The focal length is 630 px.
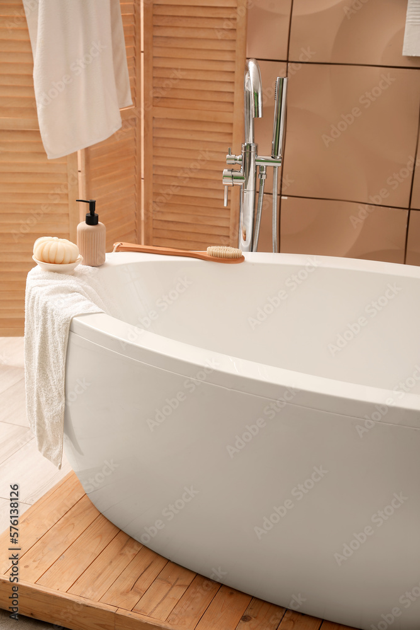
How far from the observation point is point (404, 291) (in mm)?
1929

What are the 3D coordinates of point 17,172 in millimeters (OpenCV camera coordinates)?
(-788, -581, 2574)

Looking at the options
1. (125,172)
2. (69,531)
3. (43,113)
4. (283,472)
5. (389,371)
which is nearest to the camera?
(283,472)

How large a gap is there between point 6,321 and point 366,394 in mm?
2001

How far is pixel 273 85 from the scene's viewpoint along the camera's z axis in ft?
8.74

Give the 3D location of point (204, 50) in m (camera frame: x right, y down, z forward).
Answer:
(-0.02, -1.13, 2.70)

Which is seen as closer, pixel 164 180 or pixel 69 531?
pixel 69 531

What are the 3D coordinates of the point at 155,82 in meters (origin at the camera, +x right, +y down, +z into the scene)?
(-0.24, -1.04, 2.83)

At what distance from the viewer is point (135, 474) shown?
1448 millimetres

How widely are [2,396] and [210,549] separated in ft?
4.07

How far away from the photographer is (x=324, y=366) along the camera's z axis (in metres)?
2.04

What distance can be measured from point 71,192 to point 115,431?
146 cm

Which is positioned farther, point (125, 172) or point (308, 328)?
point (125, 172)

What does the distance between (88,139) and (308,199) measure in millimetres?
965

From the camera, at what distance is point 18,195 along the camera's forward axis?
2600 millimetres

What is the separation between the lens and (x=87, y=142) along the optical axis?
245cm

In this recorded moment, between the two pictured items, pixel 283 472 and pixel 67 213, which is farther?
pixel 67 213

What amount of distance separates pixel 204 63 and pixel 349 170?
2.54ft

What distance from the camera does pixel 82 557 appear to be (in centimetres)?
154

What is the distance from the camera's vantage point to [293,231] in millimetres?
2805

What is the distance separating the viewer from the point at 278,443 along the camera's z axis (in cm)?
120

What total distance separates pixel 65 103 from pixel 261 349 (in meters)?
1.19

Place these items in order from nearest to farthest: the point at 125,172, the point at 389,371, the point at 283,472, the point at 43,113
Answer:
the point at 283,472
the point at 389,371
the point at 43,113
the point at 125,172
